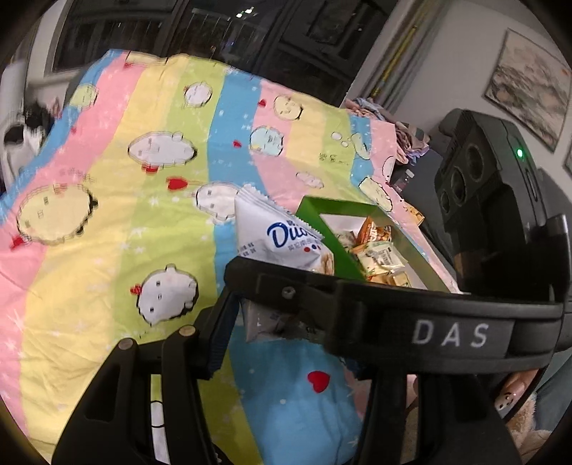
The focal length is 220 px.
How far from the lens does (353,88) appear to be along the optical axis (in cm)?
125.6

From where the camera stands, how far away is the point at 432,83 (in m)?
0.97

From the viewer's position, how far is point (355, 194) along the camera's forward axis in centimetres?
64.1

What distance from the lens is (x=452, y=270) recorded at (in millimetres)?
652

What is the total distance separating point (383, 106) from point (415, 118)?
0.24 meters

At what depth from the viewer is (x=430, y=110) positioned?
1.03 metres

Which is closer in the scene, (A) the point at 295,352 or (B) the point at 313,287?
(B) the point at 313,287

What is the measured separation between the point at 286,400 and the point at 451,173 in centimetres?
22.4

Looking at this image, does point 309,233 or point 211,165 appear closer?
point 309,233

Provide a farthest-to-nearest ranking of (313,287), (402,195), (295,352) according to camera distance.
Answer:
1. (402,195)
2. (295,352)
3. (313,287)

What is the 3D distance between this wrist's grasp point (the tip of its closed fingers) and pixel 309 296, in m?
0.07

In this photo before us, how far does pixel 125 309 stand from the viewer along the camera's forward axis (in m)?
0.17

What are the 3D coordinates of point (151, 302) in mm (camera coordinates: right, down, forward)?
(-140, 70, 188)

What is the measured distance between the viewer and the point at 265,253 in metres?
0.10

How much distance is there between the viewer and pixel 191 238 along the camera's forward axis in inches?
10.74

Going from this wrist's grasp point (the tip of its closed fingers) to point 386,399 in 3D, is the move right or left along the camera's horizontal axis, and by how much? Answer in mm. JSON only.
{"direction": "right", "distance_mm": 28}

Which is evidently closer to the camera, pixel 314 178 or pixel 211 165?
pixel 211 165

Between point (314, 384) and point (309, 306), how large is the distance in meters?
0.18

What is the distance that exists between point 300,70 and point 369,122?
2.351ft

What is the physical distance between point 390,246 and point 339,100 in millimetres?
1473

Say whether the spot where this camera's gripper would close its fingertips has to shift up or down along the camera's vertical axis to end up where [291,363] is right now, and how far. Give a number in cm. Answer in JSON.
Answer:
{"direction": "down", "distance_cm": 9.7}

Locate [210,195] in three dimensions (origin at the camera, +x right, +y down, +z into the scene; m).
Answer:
(-0.131, -0.068, 0.357)

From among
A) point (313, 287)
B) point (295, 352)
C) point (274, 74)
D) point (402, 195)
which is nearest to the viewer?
point (313, 287)

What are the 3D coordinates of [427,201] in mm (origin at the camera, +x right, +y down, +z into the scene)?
(564, -131, 744)

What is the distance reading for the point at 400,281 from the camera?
0.997ft

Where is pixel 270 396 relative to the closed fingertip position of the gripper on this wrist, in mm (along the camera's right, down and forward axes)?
(-15, 115, 31)

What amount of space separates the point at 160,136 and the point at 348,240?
482 mm
